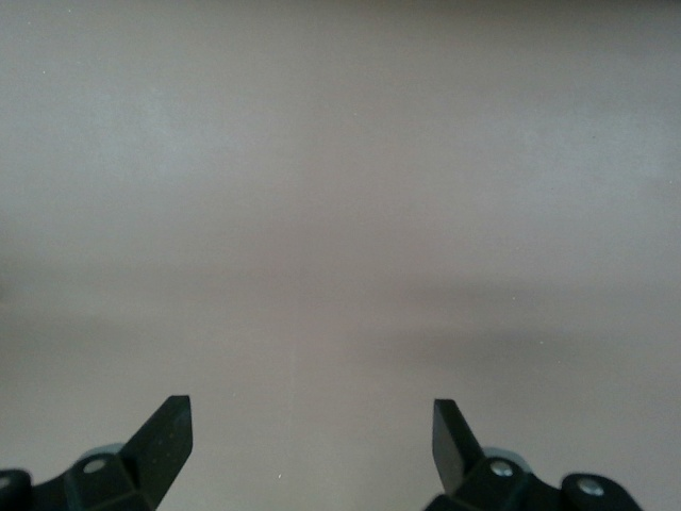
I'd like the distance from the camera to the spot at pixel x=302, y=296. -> ~564 millimetres
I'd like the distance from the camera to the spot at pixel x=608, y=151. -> ~547 millimetres
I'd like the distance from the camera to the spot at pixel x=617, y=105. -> ~538 millimetres
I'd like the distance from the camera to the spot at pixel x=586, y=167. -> ~549 millimetres
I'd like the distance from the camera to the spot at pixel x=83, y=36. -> ~505 millimetres
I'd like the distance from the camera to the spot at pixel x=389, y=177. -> ~543 millimetres
